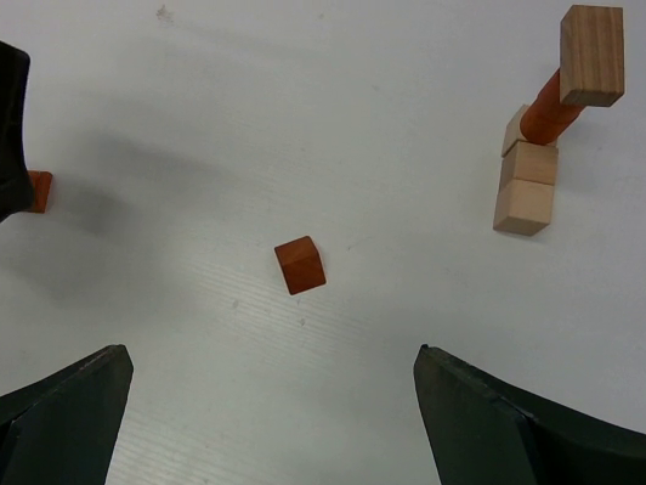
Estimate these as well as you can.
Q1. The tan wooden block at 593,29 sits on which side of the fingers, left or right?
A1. Right for the tan wooden block at 593,29.

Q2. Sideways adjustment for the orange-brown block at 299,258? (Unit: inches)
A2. 0.8 inches right, more or less.

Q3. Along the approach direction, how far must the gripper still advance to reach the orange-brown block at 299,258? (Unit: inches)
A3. 6.6 inches or so.

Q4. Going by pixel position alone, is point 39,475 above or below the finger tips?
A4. In the camera image, point 39,475 is below the finger tips.

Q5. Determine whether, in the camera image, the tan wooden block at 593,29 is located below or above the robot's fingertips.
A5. In the camera image, the tan wooden block at 593,29 is above the robot's fingertips.

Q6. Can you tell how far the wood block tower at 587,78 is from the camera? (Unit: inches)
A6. Maybe 10.8 inches.

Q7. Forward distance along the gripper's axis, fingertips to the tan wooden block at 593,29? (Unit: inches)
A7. The tan wooden block at 593,29: 8.7 inches.

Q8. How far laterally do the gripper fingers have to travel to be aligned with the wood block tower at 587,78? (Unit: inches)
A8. Something like 7.2 inches right.

